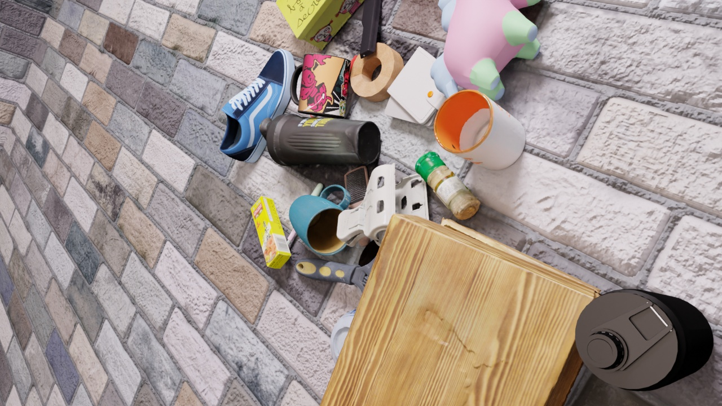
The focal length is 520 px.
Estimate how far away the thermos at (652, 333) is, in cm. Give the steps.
Opposite edges: (574, 339), (713, 339)
Physical size parallel to the image plane ≈ 12.9 cm
Size in pixels = 713 − 574 = 139 px
Distance = focal length × physical size / size in pixels = 520 × 12.9 / 139 = 48.3 cm
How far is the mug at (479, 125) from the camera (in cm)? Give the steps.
Opposite edges: (438, 109), (523, 149)
Physical size parallel to the image plane ≈ 12.3 cm
Size in pixels = √((523 − 438)² + (149 − 109)²) = 94 px
Distance = focal length × physical size / size in pixels = 520 × 12.3 / 94 = 68.0 cm
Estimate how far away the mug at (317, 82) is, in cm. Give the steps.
Opposite edges: (320, 54), (320, 115)
Physical size parallel to the image plane ≈ 10.8 cm
Size in pixels = 115 − 54 = 61 px
Distance = focal length × physical size / size in pixels = 520 × 10.8 / 61 = 92.1 cm
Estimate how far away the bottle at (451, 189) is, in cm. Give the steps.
Opposite edges: (420, 157), (473, 215)
Physical size parallel to the image plane ≈ 11.3 cm
Size in pixels = √((473 − 420)² + (215 − 157)²) = 79 px
Distance = focal length × physical size / size in pixels = 520 × 11.3 / 79 = 74.4 cm
